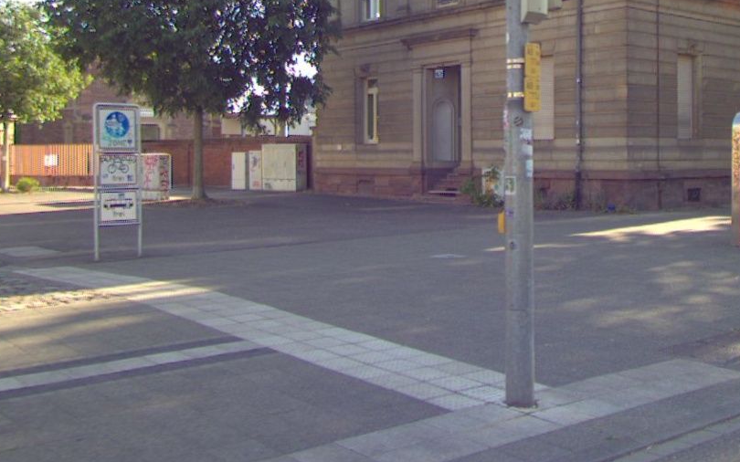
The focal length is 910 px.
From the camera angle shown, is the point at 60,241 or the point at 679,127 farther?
the point at 679,127

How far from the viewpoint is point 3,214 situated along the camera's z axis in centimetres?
2291

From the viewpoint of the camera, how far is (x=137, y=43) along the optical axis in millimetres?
22655

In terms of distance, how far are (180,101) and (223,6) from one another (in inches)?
124

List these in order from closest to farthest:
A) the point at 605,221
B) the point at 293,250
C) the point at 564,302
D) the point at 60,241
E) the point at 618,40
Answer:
the point at 564,302, the point at 293,250, the point at 60,241, the point at 605,221, the point at 618,40

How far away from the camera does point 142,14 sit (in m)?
22.5

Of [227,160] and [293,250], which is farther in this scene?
[227,160]

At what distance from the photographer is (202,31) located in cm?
2247

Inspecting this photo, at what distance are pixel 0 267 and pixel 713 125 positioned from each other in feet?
58.5

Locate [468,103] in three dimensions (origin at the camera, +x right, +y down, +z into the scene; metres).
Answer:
(2.77, -3.44, 25.17)

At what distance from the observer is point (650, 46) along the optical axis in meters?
21.5

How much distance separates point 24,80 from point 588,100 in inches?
796

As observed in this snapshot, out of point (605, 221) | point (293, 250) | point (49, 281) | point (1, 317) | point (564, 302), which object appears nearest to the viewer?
point (1, 317)

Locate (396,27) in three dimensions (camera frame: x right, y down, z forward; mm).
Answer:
(798, -6039, 27565)

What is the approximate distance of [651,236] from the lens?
48.7ft

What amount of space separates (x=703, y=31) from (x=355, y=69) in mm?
11151

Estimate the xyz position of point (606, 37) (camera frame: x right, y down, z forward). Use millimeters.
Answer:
(5710, -4499, 21442)

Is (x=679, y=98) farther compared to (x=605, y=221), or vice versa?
(x=679, y=98)

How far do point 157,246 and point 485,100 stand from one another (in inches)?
486

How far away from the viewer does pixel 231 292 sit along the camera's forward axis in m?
9.29

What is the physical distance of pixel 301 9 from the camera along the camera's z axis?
24.1 m

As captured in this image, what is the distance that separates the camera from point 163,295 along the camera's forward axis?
30.2 ft

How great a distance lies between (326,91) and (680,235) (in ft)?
57.5
